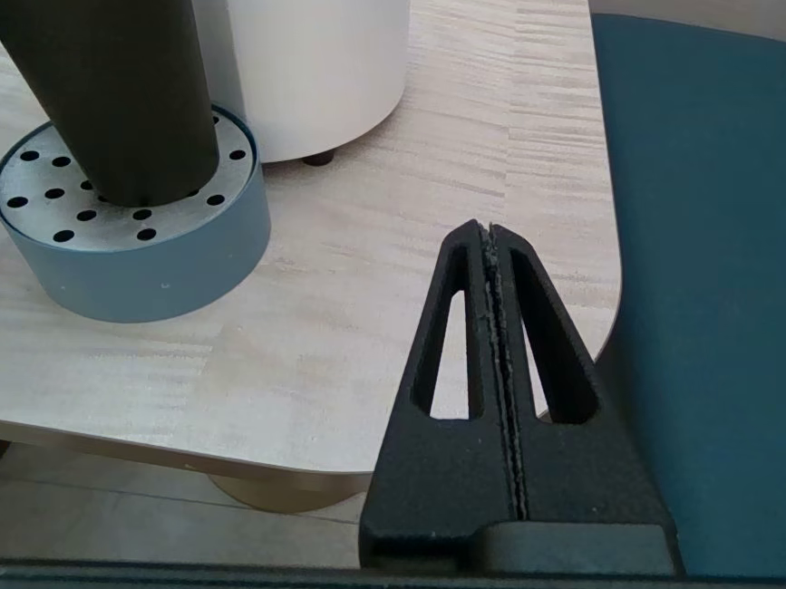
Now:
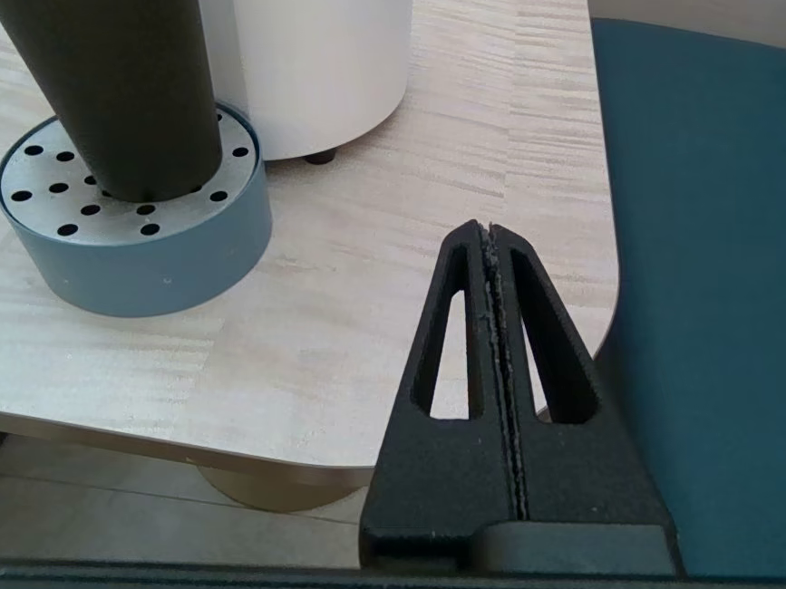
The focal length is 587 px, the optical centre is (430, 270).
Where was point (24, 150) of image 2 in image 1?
[19, 156]
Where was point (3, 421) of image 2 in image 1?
[3, 430]
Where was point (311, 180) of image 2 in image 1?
[309, 182]
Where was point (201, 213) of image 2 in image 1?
[198, 217]
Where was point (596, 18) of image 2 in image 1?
[598, 14]
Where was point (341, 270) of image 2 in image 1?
[340, 273]
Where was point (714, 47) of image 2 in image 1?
[717, 42]
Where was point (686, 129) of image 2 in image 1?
[689, 124]
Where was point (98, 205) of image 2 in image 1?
[94, 210]
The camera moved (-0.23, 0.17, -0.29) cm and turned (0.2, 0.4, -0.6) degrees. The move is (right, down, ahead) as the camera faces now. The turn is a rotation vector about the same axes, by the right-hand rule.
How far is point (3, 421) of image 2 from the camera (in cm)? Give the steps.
Same point in image 1: (3, 430)
Lens distortion: small
Without the rotation = (3, 430) rotated by (-0.2, -0.4, 0.6) degrees = (-5, 429)
Parallax in x = -5 − 3 = -8 px, too small to triangulate
Estimated depth ≈ 25.2 cm
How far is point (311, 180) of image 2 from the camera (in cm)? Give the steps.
Same point in image 1: (309, 182)
Lens distortion: small
Without the rotation = (309, 182) rotated by (-0.2, -0.4, 0.6) degrees = (306, 183)
Parallax in x = 306 − 311 = -5 px, too small to triangulate
Estimated depth ≈ 36.7 cm
